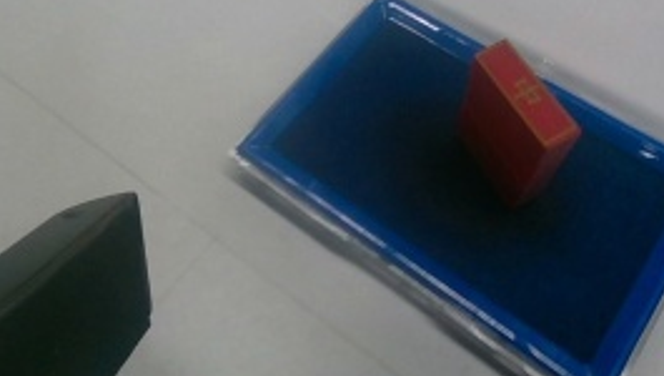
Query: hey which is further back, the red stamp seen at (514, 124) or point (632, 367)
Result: point (632, 367)
